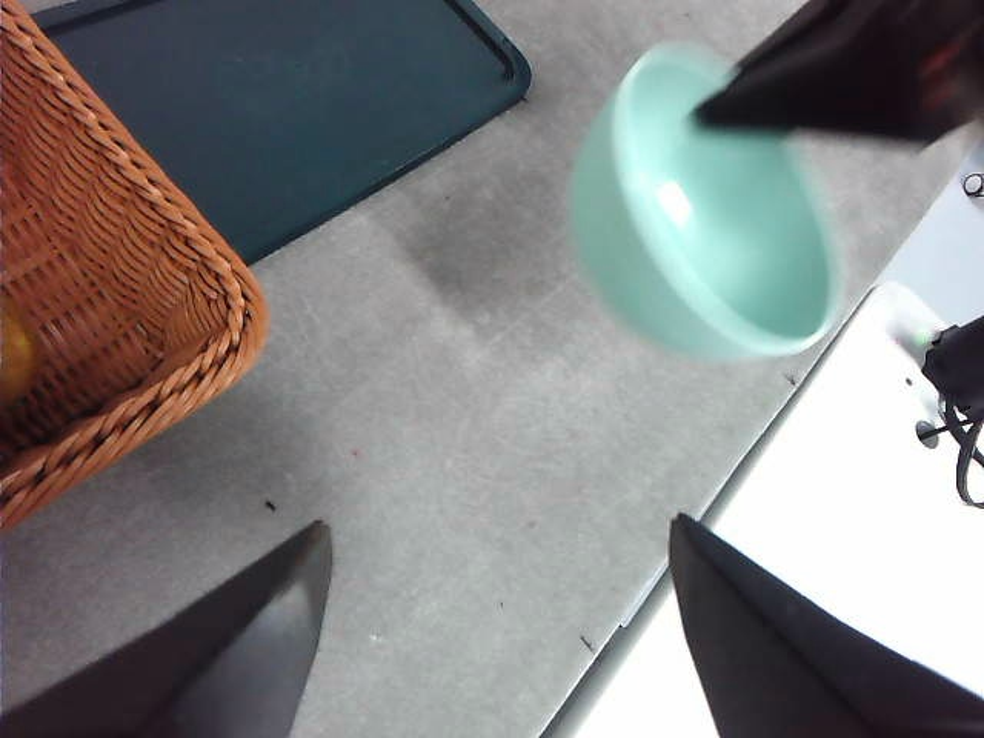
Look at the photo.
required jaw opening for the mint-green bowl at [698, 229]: 0.111m.
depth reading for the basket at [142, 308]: 0.297m.
